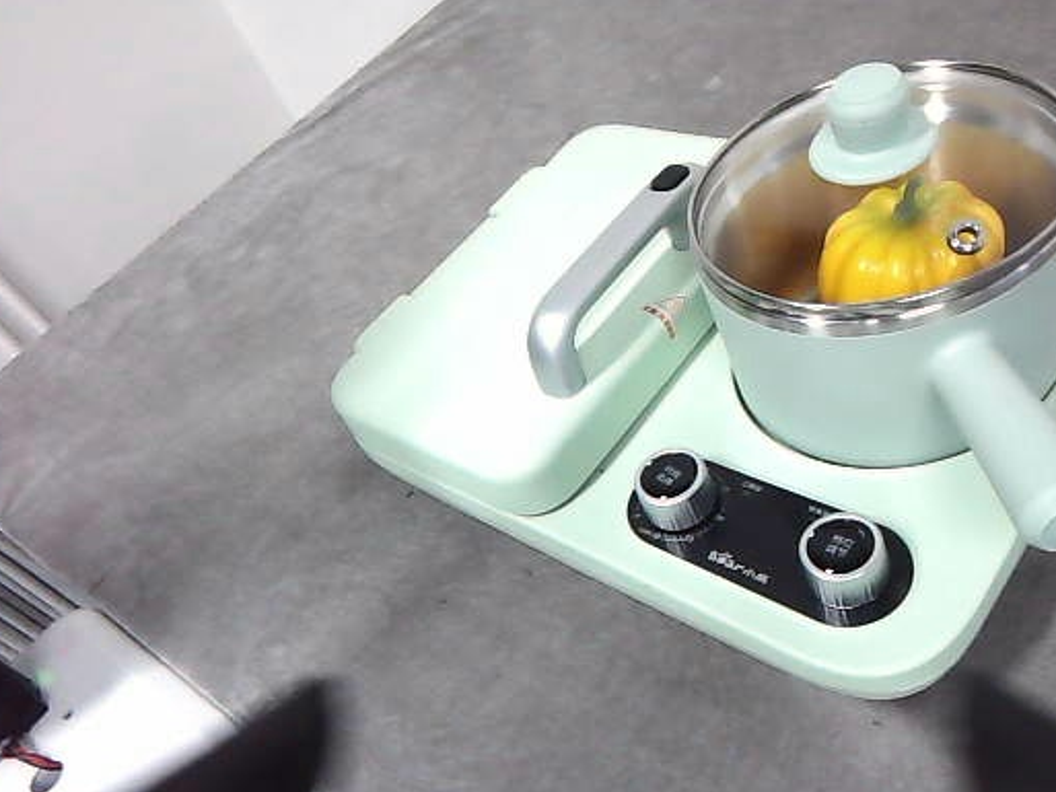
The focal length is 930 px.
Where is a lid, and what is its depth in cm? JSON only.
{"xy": [987, 128], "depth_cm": 38.5}
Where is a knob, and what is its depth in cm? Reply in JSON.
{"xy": [676, 484], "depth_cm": 40.5}
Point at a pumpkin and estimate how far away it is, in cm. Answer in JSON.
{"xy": [912, 237], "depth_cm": 40.0}
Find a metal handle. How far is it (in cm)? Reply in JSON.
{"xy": [657, 210], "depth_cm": 44.1}
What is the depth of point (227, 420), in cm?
65.7
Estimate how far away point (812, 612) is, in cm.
36.7
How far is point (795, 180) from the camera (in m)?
0.429
